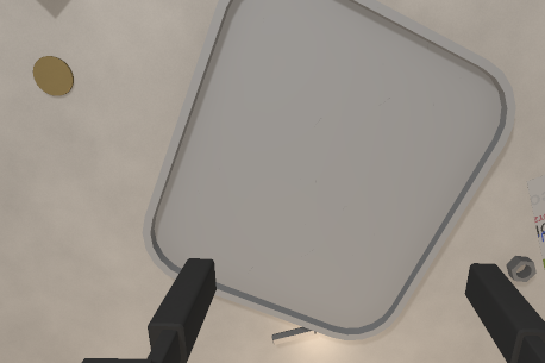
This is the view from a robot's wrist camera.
Q: How far am I from the driver bit, measured at the fingertips?
A: 19.0cm
Q: Give the lateral move that would center the gripper on the coin.
A: 16.1cm left
Q: Operator check: the nut left or right of TCP?
A: right
Q: Exercise: find the lateral displacement from the fingertips to pixel (484, 208).
A: 10.8cm right
Q: How far should I advance the hand so its fingertips are level with the tray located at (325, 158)?
A: 14.3cm
Q: How far must I translate sideways so my jaws align with pixel (371, 185)?
A: 2.9cm right
Q: Along the approach vector, what's the offset from the TCP to the nut?
A: 14.6cm
